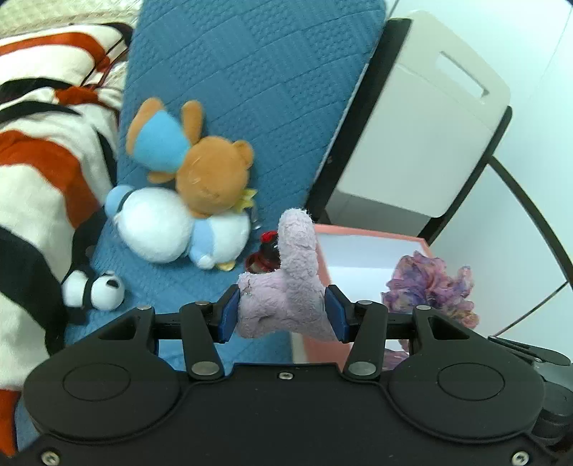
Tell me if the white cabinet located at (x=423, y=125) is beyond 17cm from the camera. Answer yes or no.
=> yes
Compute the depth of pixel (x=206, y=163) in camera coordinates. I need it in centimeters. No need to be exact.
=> 35
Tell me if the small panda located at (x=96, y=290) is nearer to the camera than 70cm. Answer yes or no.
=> yes
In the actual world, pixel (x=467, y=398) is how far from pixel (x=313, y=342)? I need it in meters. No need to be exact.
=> 0.40
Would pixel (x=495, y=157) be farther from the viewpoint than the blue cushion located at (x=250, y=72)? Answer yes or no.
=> yes
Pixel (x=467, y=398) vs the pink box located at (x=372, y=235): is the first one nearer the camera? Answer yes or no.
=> yes
